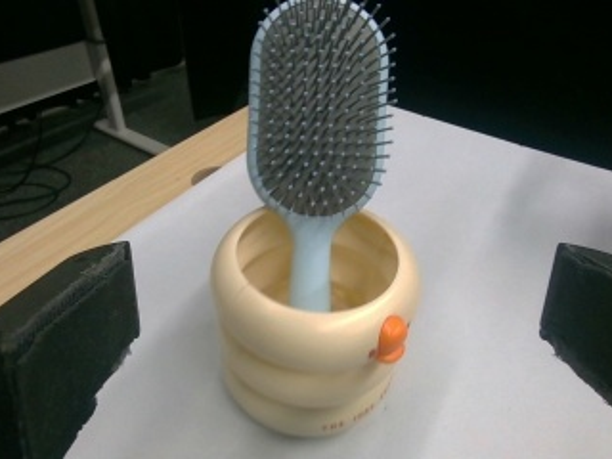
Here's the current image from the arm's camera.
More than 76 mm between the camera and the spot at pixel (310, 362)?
yes

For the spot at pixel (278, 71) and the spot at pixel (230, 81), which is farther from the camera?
the spot at pixel (230, 81)

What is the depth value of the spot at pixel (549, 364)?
275 mm

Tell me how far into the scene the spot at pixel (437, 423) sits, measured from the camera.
239 mm

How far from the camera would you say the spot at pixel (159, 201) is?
413 mm

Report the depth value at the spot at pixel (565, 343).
84 mm

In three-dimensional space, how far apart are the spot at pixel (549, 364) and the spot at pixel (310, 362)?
190 mm

